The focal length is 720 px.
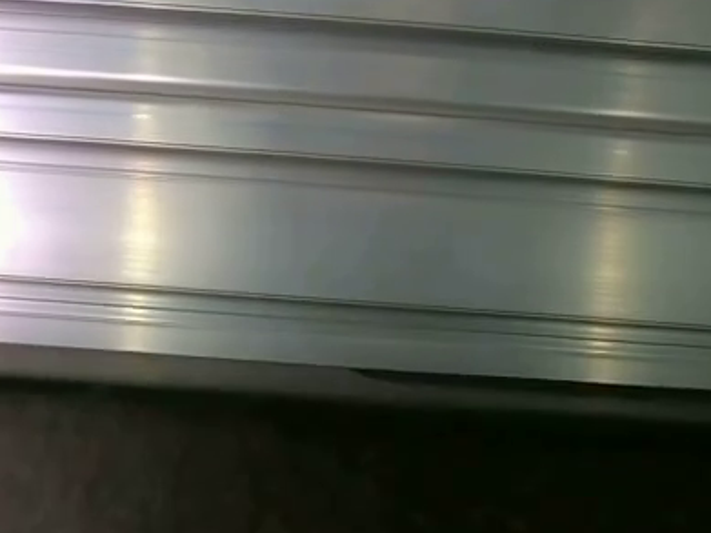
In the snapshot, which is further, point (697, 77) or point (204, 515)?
point (697, 77)

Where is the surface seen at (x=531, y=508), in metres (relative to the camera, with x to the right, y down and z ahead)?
(0.044, 0.061, 0.178)

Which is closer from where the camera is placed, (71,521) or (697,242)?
(71,521)

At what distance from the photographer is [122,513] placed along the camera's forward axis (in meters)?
0.175

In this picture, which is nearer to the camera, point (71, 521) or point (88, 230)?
point (71, 521)

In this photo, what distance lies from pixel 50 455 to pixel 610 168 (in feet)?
0.573

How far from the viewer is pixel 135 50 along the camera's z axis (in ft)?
0.670

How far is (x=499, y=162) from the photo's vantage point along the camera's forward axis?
21.4 cm

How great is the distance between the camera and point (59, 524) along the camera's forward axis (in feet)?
0.571

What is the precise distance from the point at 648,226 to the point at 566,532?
0.094m

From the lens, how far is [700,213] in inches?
8.56

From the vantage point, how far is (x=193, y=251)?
0.215 meters

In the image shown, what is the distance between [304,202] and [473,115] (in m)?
0.056

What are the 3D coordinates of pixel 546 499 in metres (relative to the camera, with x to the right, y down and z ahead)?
(0.048, 0.059, 0.179)

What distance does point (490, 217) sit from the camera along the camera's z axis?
217mm

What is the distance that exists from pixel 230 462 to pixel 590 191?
0.130 m

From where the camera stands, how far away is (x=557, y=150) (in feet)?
0.703

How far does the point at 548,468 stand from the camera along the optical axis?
0.181 m

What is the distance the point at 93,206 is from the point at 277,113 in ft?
0.204

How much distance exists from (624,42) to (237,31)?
0.110m

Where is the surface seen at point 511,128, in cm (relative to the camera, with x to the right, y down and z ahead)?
(4.5, -4.0, 21.3)
